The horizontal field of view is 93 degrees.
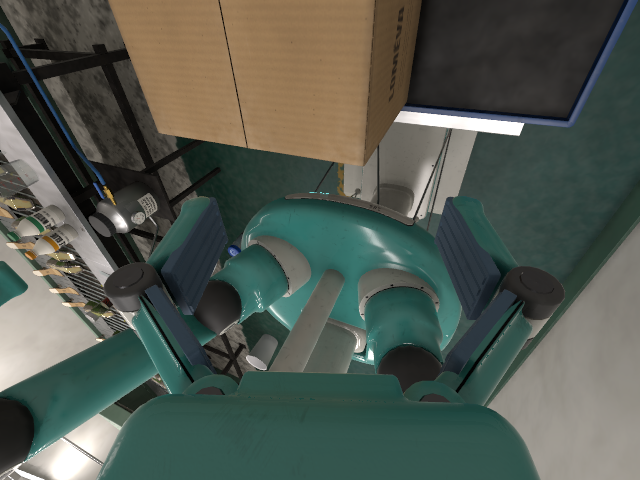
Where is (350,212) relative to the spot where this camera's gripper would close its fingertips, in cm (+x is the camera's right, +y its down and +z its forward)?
(5.4, -4.2, 43.8)

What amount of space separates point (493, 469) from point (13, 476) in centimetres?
384.6

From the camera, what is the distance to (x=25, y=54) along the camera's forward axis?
169.8cm

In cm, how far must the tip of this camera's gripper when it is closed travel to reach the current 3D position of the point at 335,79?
18.6

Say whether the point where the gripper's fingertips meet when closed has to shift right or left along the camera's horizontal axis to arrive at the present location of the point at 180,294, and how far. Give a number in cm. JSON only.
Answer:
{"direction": "left", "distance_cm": 5.2}

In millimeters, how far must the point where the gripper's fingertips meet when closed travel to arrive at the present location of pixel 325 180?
1563

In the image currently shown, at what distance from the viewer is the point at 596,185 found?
117.8 cm

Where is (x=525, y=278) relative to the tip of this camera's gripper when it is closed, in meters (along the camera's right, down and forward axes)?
(0.056, 0.021, -0.048)

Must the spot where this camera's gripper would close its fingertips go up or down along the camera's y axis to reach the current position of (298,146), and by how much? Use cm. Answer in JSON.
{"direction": "up", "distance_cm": 9.0}

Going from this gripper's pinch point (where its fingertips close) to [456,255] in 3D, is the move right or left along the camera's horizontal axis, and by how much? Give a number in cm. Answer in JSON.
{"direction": "right", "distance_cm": 4.8}

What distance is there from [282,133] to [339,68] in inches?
3.56

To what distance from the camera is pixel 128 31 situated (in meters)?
0.319

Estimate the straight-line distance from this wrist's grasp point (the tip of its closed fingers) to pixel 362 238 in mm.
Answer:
443

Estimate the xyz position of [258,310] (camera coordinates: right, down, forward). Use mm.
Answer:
(-130, 149, 643)

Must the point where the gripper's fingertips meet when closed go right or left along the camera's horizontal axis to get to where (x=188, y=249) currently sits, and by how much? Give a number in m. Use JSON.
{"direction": "left", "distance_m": 0.051}

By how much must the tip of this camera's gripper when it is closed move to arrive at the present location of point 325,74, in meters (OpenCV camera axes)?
(0.001, -0.136, 0.131)

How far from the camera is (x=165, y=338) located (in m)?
0.079

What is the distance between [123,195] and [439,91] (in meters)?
1.398

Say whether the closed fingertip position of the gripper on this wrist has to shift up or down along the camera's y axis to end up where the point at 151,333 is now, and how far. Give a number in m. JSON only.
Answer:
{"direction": "down", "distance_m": 0.036}

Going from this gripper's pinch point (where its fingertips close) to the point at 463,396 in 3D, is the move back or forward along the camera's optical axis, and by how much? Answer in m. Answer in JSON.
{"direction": "back", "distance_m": 0.063}
